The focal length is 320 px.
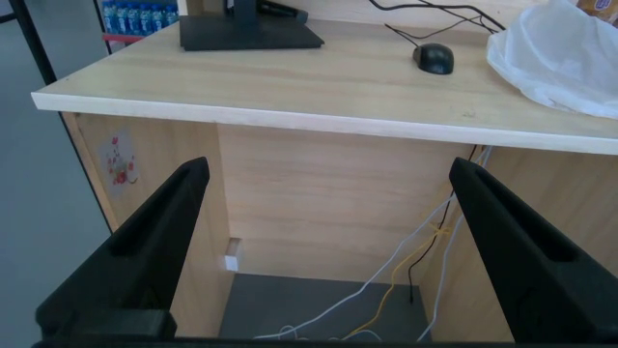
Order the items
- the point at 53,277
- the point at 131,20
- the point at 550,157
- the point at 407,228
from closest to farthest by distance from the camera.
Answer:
the point at 550,157 < the point at 407,228 < the point at 53,277 < the point at 131,20

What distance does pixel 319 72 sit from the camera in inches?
17.22

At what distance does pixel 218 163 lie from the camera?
3.022ft

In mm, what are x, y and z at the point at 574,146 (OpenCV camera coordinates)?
(278, -41, 340)

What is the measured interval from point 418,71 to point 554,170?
15.71 inches

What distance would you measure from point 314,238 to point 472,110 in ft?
2.768

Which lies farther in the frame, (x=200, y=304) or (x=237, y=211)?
(x=237, y=211)

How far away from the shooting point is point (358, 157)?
925mm

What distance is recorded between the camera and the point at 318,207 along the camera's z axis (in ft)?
3.453

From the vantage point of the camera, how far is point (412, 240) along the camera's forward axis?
3.682 ft

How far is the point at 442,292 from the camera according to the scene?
1081mm

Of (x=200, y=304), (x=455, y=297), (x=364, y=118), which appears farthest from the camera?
(x=455, y=297)

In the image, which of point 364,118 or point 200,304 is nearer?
point 364,118

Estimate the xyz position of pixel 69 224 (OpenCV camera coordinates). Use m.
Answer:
(-1.113, 0.182, 1.455)

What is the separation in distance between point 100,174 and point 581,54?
1.992 ft

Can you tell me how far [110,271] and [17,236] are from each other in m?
1.669

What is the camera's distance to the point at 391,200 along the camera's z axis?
1.021 m

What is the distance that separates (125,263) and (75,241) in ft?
5.708

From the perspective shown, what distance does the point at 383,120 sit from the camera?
33.0 centimetres

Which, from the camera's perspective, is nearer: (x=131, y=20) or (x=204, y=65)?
(x=204, y=65)

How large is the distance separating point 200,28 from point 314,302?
99.8cm

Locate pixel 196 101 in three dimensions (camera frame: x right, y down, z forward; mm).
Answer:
(-121, -88, 335)

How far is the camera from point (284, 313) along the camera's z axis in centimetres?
117.3
